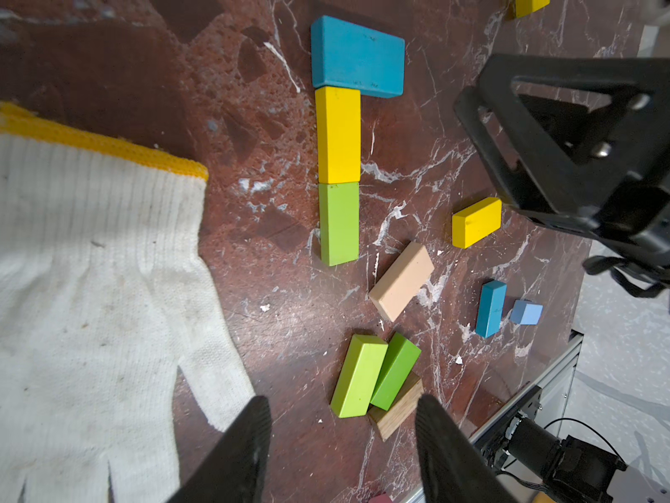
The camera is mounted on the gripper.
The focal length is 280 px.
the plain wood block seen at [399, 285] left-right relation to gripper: right
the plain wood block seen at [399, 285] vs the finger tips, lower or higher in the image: higher
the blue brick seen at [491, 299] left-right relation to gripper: right
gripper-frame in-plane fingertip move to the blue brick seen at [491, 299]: right by 0.171 m; down by 0.105 m
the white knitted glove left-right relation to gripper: left
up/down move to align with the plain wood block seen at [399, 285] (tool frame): down by 0.038 m
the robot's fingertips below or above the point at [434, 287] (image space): below
